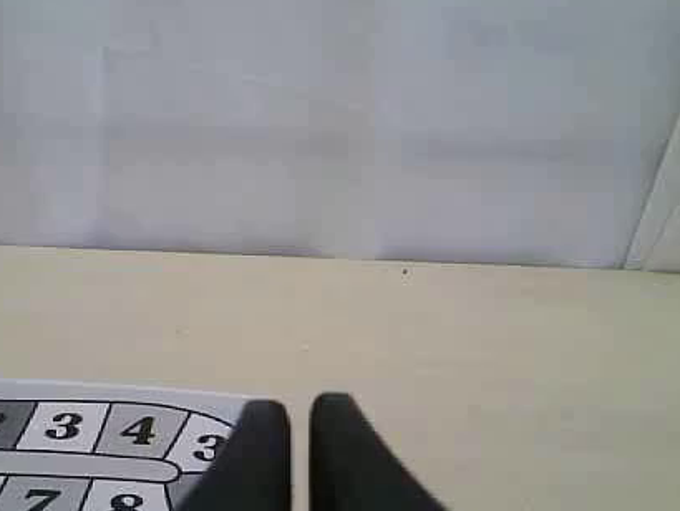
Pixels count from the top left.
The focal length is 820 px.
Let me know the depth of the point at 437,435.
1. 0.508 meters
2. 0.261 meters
1.
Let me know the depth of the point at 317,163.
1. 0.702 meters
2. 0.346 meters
1.
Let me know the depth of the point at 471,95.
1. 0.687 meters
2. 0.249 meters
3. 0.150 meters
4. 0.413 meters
1.
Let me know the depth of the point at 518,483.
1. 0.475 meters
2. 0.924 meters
1.
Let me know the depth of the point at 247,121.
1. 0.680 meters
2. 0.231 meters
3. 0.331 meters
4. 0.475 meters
1.
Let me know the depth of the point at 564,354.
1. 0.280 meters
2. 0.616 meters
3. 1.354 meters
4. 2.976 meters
2.
